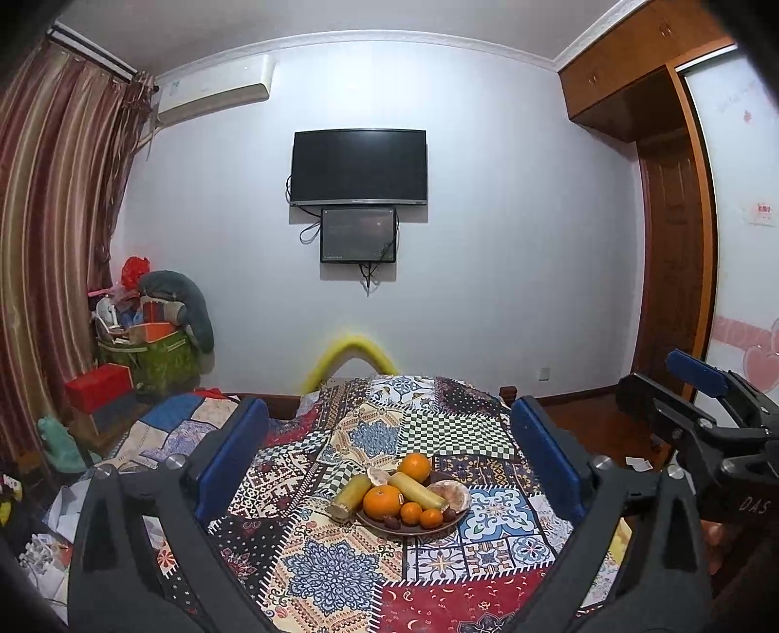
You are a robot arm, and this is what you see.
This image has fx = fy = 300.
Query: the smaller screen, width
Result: Roughly 0.40 metres
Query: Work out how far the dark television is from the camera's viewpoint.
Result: Roughly 1.44 metres
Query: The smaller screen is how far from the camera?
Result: Roughly 1.50 metres
